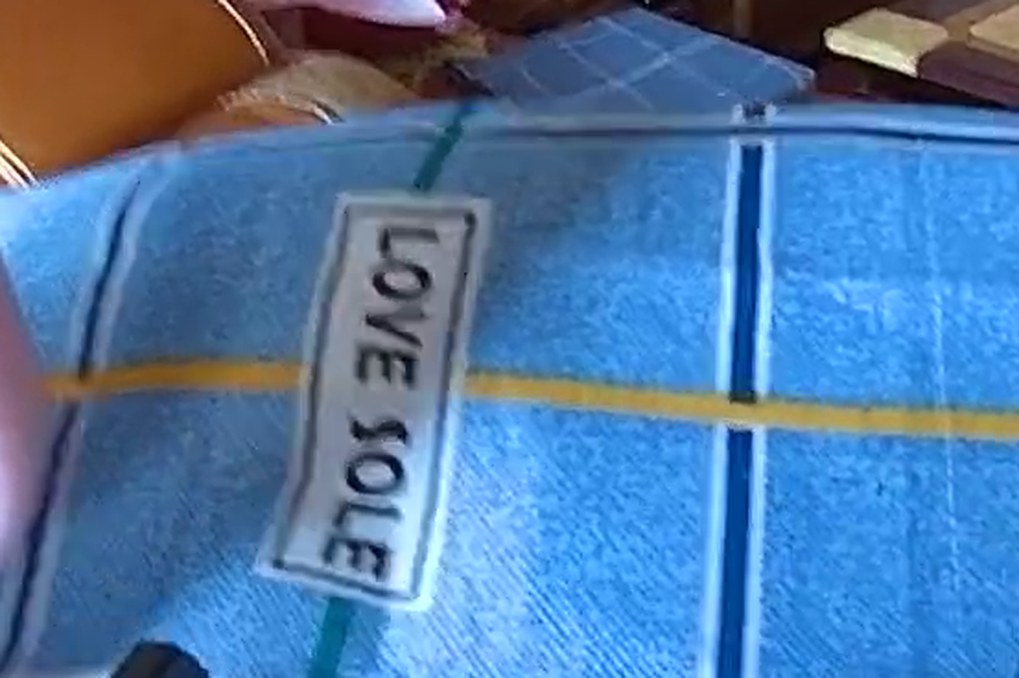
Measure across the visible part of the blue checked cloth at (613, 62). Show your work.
Actual size ≈ 39.5 cm
Edges: (470, 62), (795, 62)
Size in the image = 795 − 470 = 325 px
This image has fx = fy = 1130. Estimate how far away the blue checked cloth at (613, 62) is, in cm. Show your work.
Distance from the camera = focal length × actual size / size in the image = 1130 × 39.5 / 325 = 137.3 cm
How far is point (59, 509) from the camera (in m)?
0.23
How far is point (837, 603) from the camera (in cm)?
21.9
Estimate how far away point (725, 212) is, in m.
0.26
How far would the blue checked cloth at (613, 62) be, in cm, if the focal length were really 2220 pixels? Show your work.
Distance from the camera = focal length × actual size / size in the image = 2220 × 39.5 / 325 = 269.8 cm
